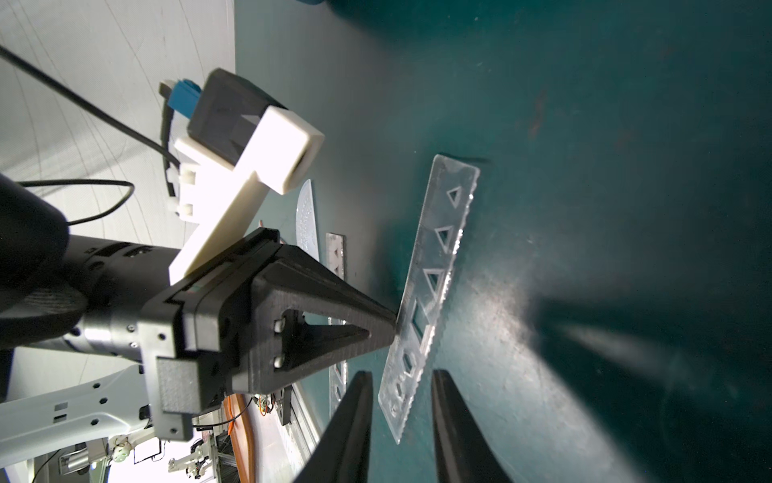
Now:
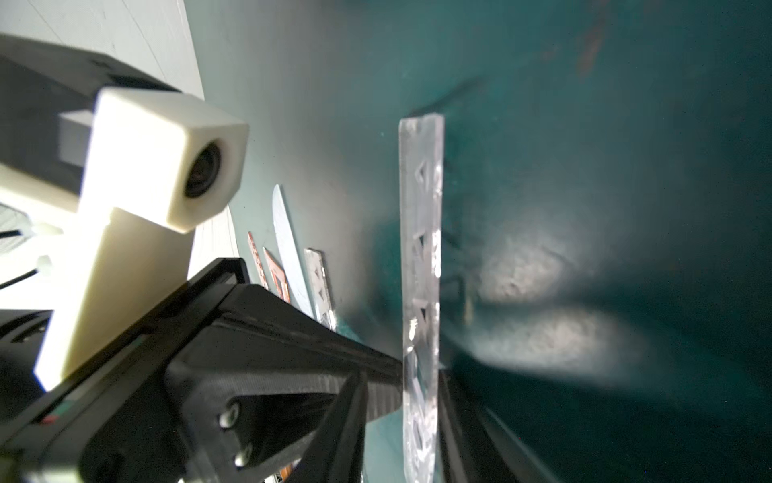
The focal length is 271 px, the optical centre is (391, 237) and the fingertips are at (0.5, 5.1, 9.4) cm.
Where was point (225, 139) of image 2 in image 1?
[314, 143]
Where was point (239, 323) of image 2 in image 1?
[291, 266]
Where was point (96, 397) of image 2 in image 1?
[213, 287]
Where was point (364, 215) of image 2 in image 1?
[382, 216]
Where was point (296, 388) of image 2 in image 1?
[327, 312]
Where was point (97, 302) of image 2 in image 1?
[217, 232]
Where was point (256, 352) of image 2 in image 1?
[305, 283]
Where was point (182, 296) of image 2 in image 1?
[243, 245]
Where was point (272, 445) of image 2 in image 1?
[297, 359]
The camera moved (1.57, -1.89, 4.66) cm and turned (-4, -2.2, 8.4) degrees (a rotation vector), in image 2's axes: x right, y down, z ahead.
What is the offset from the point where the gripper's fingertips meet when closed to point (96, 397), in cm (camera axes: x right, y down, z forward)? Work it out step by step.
Match in image 1: (213, 287)
Lens distortion: small
Corrected for the turn = (213, 287) rotated by (4, 2.2, -8.4) degrees = (237, 290)
Disparity in x = 237 − 96 = 141 px
Pixels from centre = 237 − 391 = -154 px
Depth = (focal length × move right − pixels from centre × move ahead) ÷ disparity = (271 × 1.57 − (-154) × 4.66) ÷ 141 = (425.47 − (-717.64)) ÷ 141 = 1143.11 ÷ 141 = 8.1 cm
Right of the camera ≈ -8.8 cm
Down from the camera ≈ 4.5 cm
From the fingertips = (right, down, depth) − fingertips = (-8.8, 4.5, 8.1) − (0.5, 5.1, 9.4) = (-9.3, -0.6, -1.3) cm
If I closed now, would that point be between the fingertips? no
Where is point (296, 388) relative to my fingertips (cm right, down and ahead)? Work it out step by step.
Match in image 1: (327, 312)
Lens distortion: small
Corrected for the turn = (327, 312) rotated by (4, 2.2, -8.4) degrees = (349, 299)
Disparity in y = 299 − 388 = -89 px
Pixels from centre = 299 − 237 = 62 px
Depth = (focal length × move down − pixels from centre × move ahead) ÷ disparity = (271 × (-1.89) − 62 × 4.66) ÷ (-89) = (-512.19 − 288.92) ÷ (-89) = -801.11 ÷ (-89) = 9.0 cm
Right of the camera ≈ -3.2 cm
Down from the camera ≈ 4.7 cm
From the fingertips = (right, down, depth) − fingertips = (-3.2, 4.7, 9.0) − (0.5, 5.1, 9.4) = (-3.7, -0.4, -0.4) cm
If I closed now, would that point be between the fingertips? maybe
